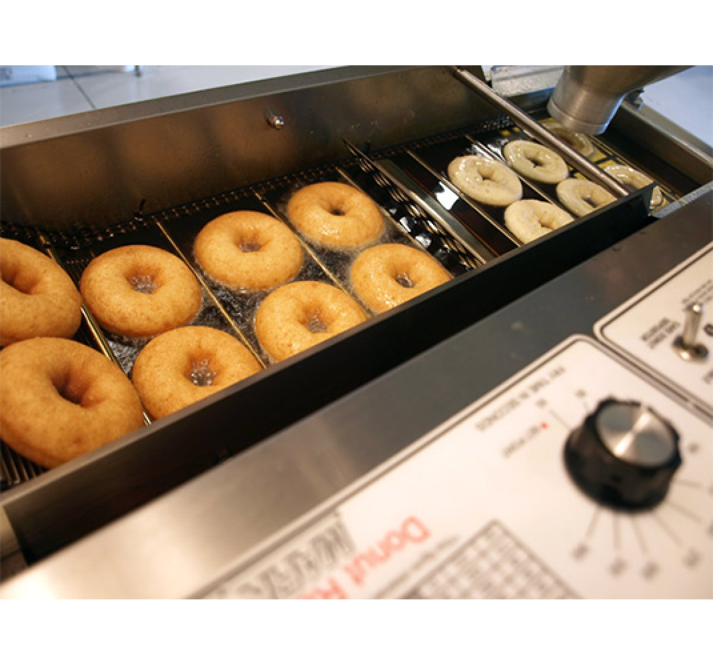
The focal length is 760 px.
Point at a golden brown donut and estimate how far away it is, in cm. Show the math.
Location: (188, 367)
Edges: (134, 385), (246, 349)
Span in pixels = √((246 − 134)² + (385 − 349)²) = 118 px
Real span ≈ 7.3 cm
Depth = focal length × real span / span in pixels = 760 × 7.3 / 118 = 47.0 cm
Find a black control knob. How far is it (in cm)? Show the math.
Location: (623, 455)
Edges: (568, 441), (678, 468)
Span in pixels = √((678 − 568)² + (468 − 441)²) = 113 px
Real span ≈ 4.3 cm
Depth = focal length × real span / span in pixels = 760 × 4.3 / 113 = 28.9 cm
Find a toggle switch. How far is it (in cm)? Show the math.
Location: (691, 336)
Edges: (690, 360), (694, 303)
Span in pixels = √((694 − 690)² + (360 − 303)²) = 57 px
Real span ≈ 2.6 cm
Depth = focal length × real span / span in pixels = 760 × 2.6 / 57 = 34.7 cm
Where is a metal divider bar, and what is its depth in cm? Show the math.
Location: (418, 209)
Edges: (344, 141), (482, 265)
Span in pixels = √((482 − 344)² + (265 − 141)²) = 186 px
Real span ≈ 14.6 cm
Depth = focal length × real span / span in pixels = 760 × 14.6 / 186 = 59.7 cm
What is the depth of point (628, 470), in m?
0.284
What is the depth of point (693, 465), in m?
0.307
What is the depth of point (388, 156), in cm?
63.8
